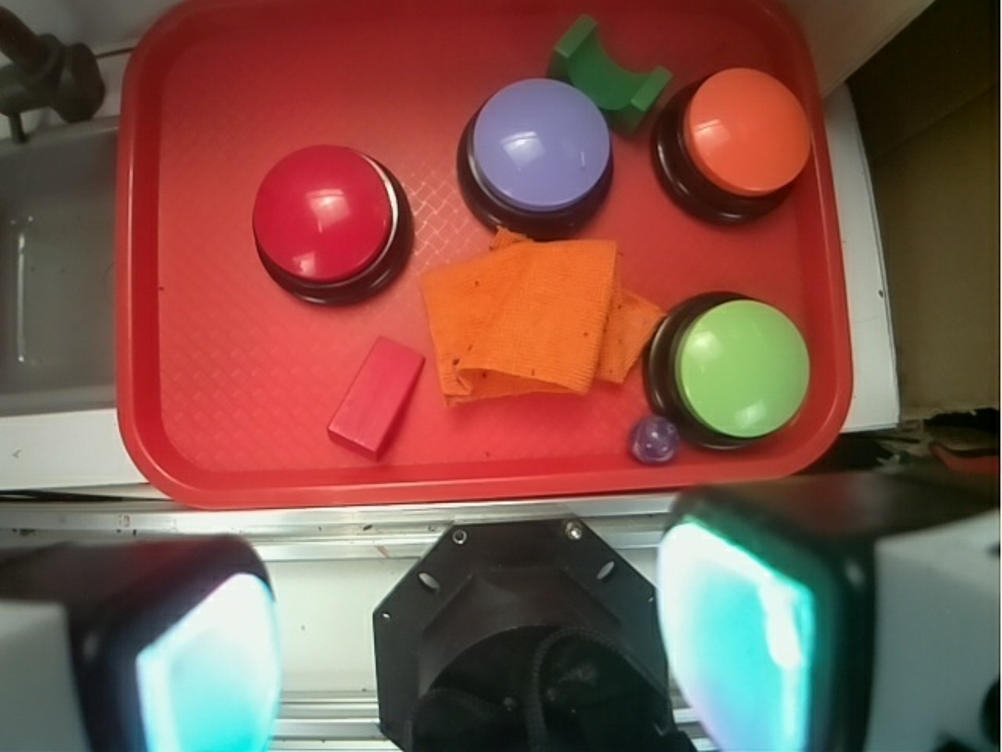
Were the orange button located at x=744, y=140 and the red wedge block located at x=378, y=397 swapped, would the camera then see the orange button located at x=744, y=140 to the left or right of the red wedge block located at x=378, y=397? Left.
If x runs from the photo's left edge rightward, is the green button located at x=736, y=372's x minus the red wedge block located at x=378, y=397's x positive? Yes.
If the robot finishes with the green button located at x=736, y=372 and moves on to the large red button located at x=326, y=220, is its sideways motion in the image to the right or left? Left.
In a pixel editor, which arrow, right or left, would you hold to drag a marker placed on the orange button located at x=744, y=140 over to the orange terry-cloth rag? Left.
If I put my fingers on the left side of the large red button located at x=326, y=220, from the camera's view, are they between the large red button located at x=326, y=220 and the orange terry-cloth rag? No.
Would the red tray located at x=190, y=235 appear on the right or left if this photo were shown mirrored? Right.
